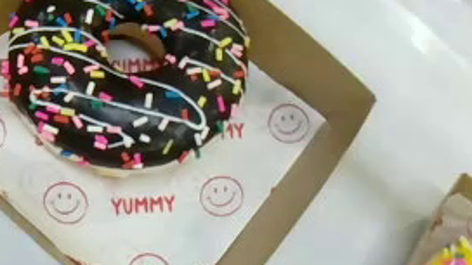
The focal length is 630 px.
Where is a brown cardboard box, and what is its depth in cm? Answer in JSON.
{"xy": [283, 49], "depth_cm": 25.3}
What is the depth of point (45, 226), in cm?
24.5
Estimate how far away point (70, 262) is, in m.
0.23
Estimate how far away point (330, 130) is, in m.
0.25
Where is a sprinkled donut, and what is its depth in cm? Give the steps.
Pixel: (106, 118)
Edges: (9, 58), (247, 58)
Size in the image = 247 - 9 = 238 px
Real size ~ 8.9 cm
Distance = focal length * real size / size in the image = 630 * 8.9 / 238 = 23.6 cm
